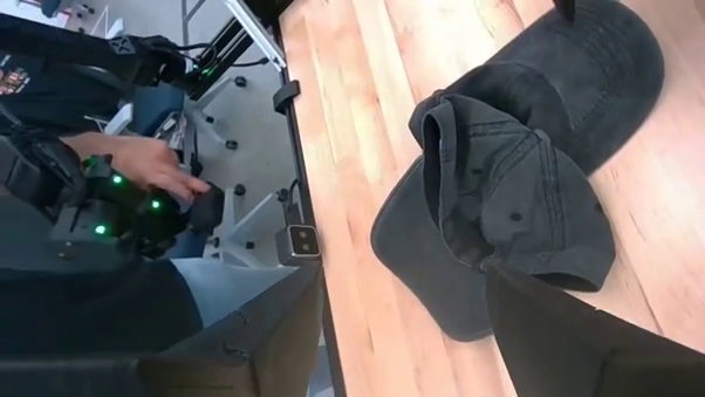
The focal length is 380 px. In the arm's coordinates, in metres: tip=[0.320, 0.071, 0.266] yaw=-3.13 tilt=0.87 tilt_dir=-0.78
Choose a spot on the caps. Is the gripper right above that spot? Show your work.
Caps: at (447, 291)
Where the gripper would land: (593, 290)
Error right in the picture ≈ -0.124 m
Error up in the picture ≈ 0.000 m
Picture right, in the arm's axes = (cos(yaw), sin(yaw)) = (cos(-3.13), sin(-3.13)) = (-1.000, -0.012)
Picture up, in the arm's axes = (-sin(yaw), cos(yaw)) = (0.012, -1.000)
Move = error right × picture right + error up × picture up = -0.124 × (-1.000, -0.012) + 0.000 × (0.012, -1.000) = (0.124, 0.001) m
Target = tip + move = (0.320, 0.071) + (0.124, 0.001) = (0.444, 0.072) m
Distance to move = √(0.124² + 0.001²) = 0.124 m
Lined up (within 0.02 m)? 0.124 ≥ 0.02, so no
